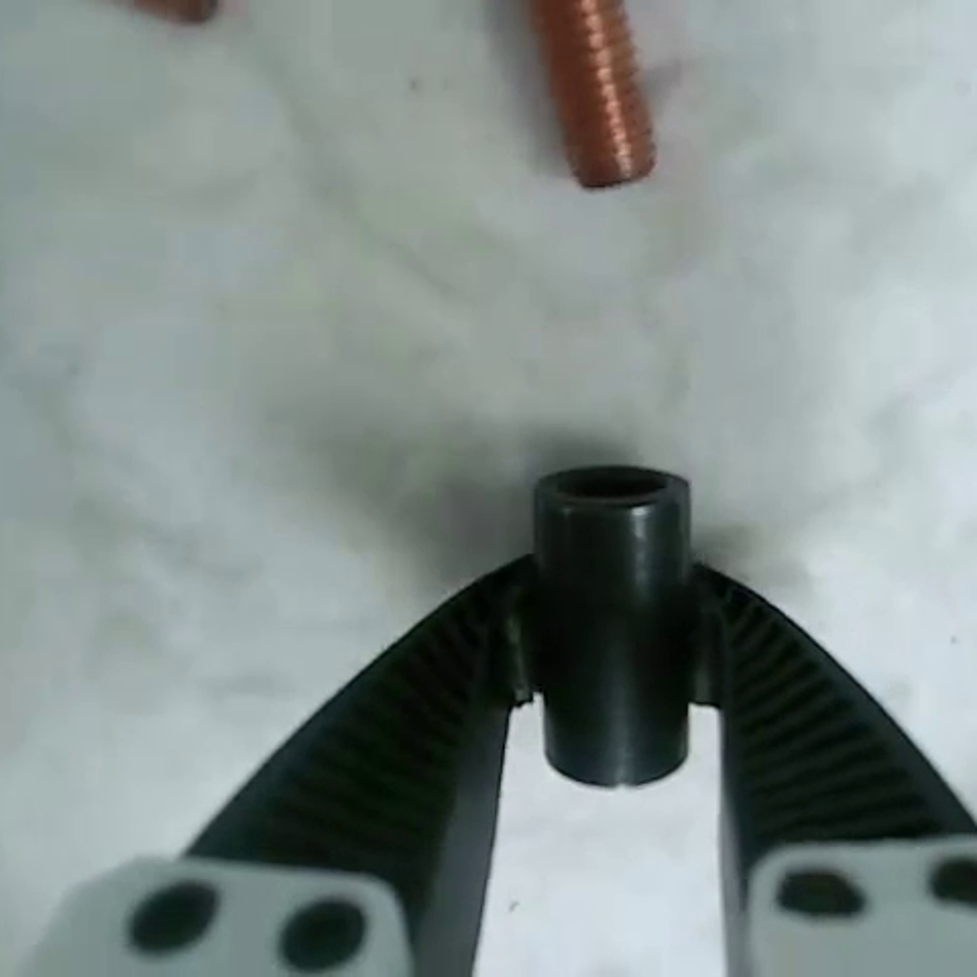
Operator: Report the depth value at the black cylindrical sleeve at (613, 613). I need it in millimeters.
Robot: Roughly 103 mm from the viewpoint.
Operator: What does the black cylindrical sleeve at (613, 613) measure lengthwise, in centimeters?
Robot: I'd say 3.9 cm.
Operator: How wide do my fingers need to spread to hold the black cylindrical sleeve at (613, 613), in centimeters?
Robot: 1.9 cm
